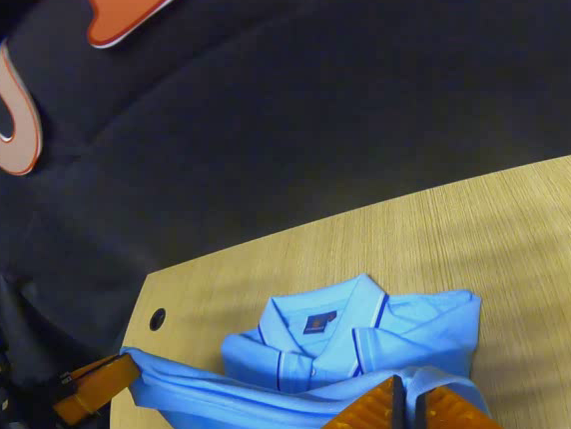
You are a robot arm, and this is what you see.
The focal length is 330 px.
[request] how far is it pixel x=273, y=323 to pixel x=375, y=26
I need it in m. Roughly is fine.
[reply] 0.36m.
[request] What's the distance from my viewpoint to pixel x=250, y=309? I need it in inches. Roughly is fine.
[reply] 17in.
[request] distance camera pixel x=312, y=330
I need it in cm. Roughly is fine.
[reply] 33cm.
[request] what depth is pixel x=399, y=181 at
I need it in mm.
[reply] 374mm.
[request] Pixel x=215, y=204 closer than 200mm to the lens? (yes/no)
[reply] No.
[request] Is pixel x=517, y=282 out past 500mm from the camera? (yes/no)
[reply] No.
